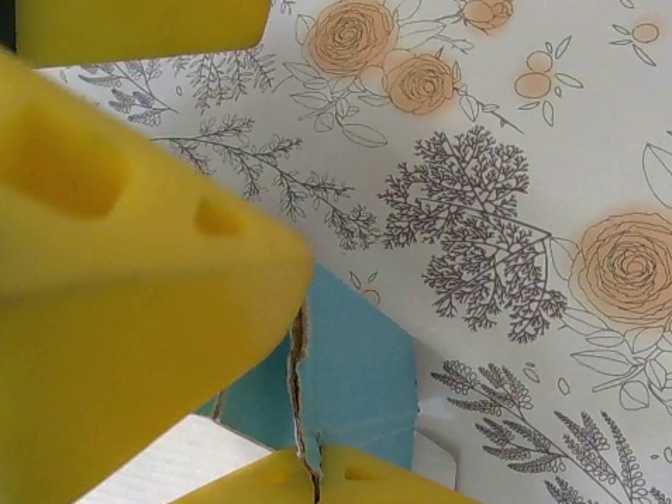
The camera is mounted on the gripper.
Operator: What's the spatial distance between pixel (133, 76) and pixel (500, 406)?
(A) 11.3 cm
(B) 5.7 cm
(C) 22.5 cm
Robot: C
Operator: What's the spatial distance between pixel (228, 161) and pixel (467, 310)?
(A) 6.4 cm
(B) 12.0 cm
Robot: B
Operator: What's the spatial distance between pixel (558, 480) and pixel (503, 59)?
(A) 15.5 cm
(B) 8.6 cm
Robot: A
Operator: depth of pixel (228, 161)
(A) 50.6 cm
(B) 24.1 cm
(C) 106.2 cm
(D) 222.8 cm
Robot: B
